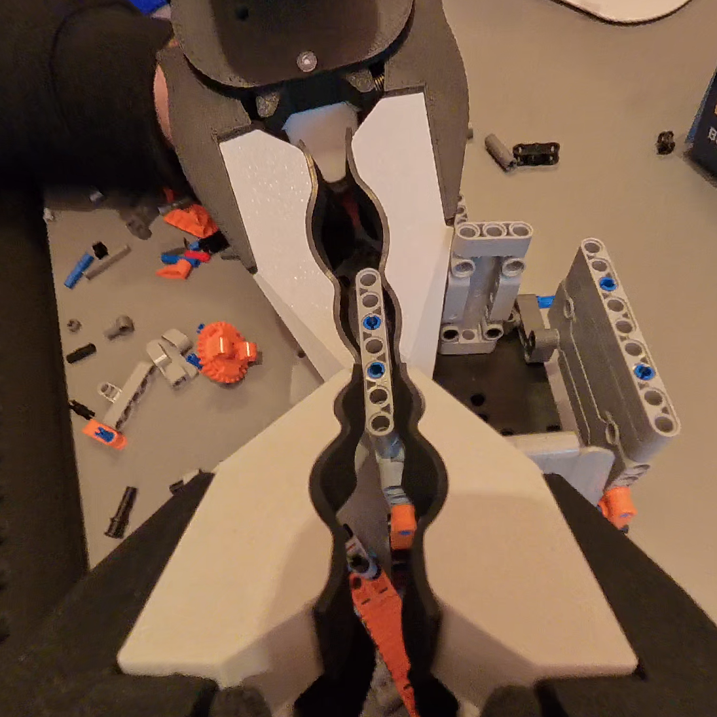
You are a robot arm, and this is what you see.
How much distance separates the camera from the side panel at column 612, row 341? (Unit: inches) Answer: 5.7
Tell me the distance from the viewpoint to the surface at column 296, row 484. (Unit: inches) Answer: 3.5
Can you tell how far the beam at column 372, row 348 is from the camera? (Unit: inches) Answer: 5.9
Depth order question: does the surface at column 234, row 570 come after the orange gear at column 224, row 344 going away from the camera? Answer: No.
